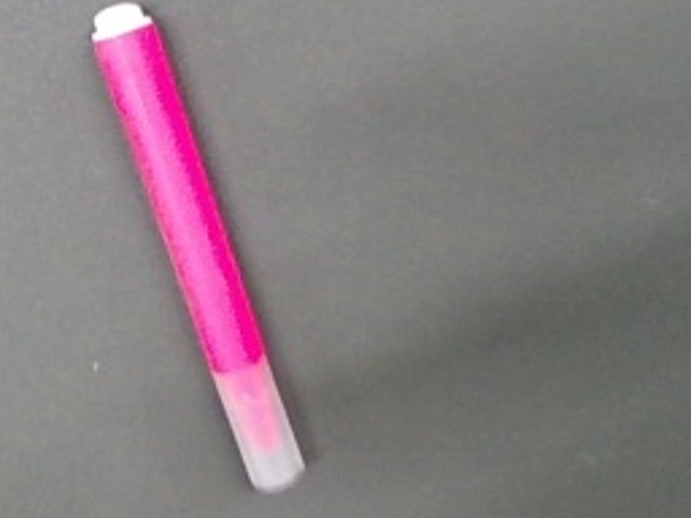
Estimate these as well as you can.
How long is the pink marker at pixel 190,241 from one end to the other?
A) 33.1 cm
B) 13.7 cm
C) 8.8 cm
D) 21.3 cm
-> B)
Please check if the pink marker at pixel 190,241's width goes beyond 3 cm.
A) No
B) Yes
-> A)
